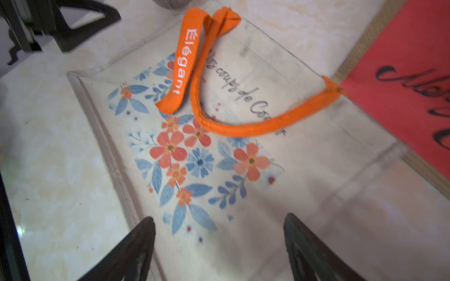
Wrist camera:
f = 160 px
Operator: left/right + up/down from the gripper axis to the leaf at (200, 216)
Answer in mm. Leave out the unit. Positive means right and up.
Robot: -22, -62
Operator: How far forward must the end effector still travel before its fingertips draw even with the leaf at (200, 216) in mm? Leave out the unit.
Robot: 54
